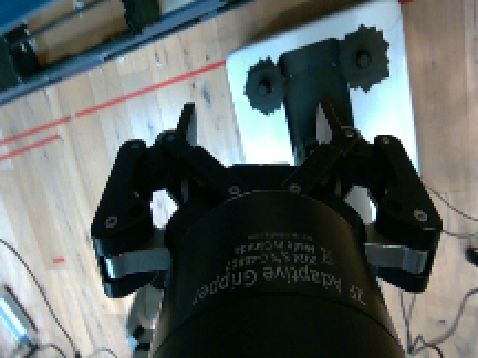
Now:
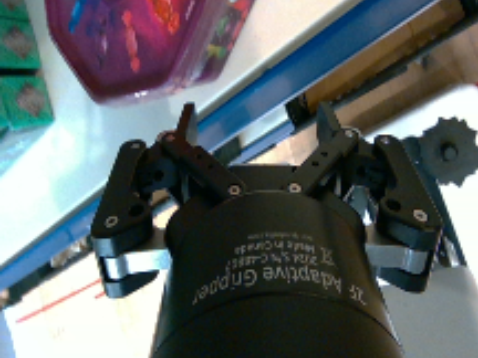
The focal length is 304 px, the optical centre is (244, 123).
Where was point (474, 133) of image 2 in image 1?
[387, 46]
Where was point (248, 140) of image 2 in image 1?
[170, 7]
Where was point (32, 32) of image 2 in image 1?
out of view
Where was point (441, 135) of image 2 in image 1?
[359, 42]
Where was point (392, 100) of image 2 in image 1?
[322, 0]
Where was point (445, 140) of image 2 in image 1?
[362, 47]
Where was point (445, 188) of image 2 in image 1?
[354, 92]
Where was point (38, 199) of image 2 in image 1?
out of view
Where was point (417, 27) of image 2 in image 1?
out of view
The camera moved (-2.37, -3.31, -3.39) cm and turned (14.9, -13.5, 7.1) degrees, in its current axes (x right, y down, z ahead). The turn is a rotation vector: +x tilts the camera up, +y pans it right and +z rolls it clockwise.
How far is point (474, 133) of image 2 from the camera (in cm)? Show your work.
Same point in image 1: (387, 46)
Lens distortion: too large to triangulate
Estimated depth ≈ 72.9 cm
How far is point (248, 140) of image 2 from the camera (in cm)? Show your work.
Same point in image 1: (170, 7)
Lens distortion: too large to triangulate
Estimated depth ≈ 79.4 cm
